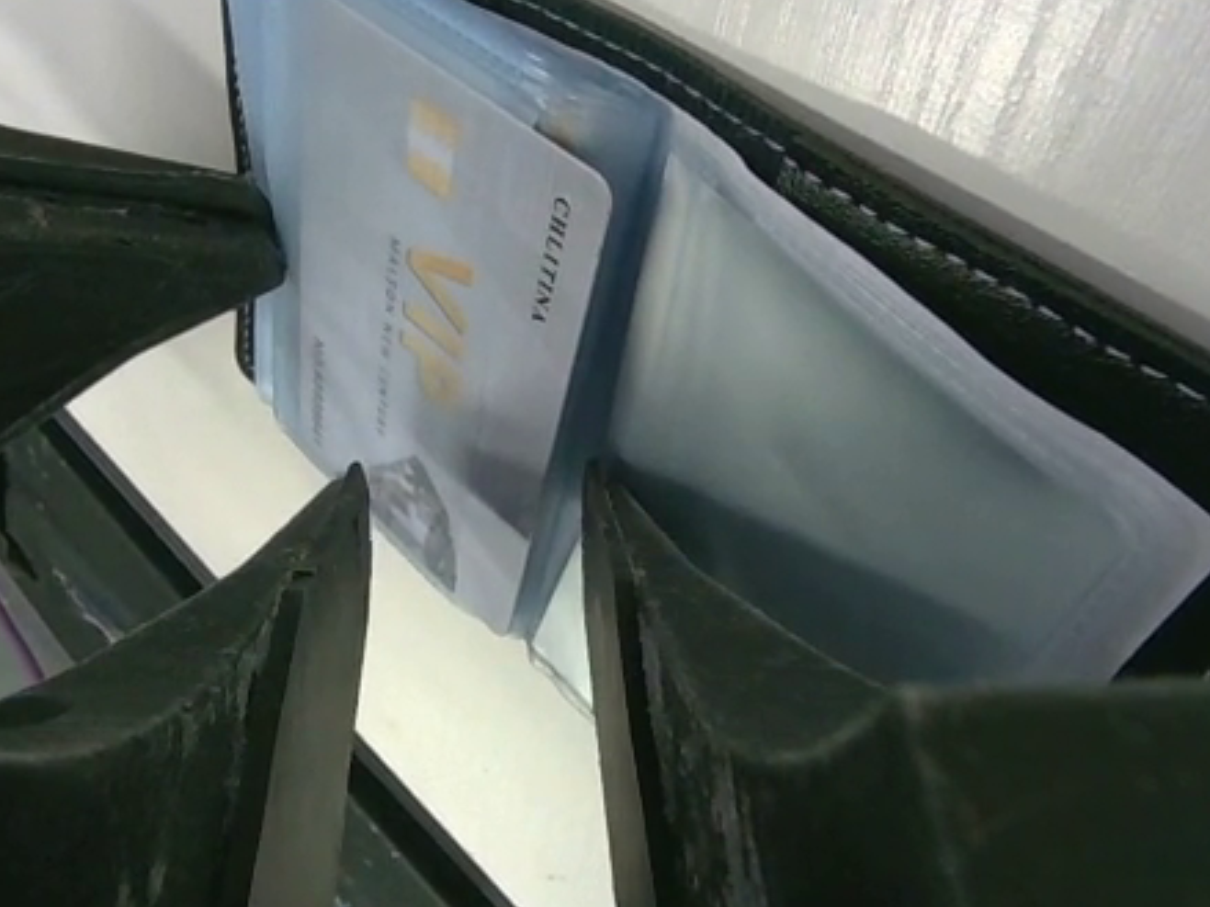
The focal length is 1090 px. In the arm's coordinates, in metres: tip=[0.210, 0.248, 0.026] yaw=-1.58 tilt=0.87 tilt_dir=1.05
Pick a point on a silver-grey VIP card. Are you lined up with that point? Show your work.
Silver-grey VIP card: pixel (447, 243)
Spot straight below the gripper: (510, 485)
Offset right in the picture ≈ -0.008 m
Offset up in the picture ≈ 0.034 m
Picture right, in the arm's axes = (cos(yaw), sin(yaw)) = (cos(-1.58), sin(-1.58)) = (-0.009, -1.000)
Picture up, in the arm's axes = (-sin(yaw), cos(yaw)) = (1.000, -0.009)
Move = offset right × picture right + offset up × picture up = -0.008 × (-0.009, -1.000) + 0.034 × (1.000, -0.009) = (0.034, 0.008) m
New position = tip + move = (0.210, 0.248) + (0.034, 0.008) = (0.244, 0.256) m
Length of the move = √(0.034² + 0.008²) = 0.035 m
Lined up (within 0.02 m)? 0.035 ≥ 0.02, so no
